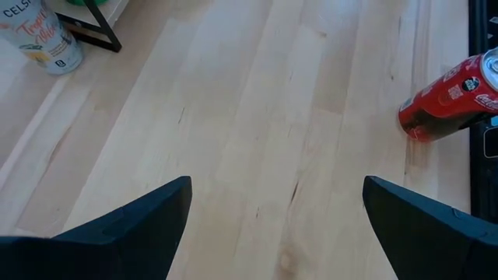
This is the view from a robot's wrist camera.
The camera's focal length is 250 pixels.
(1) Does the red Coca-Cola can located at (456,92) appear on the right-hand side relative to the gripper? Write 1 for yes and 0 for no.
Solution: 1
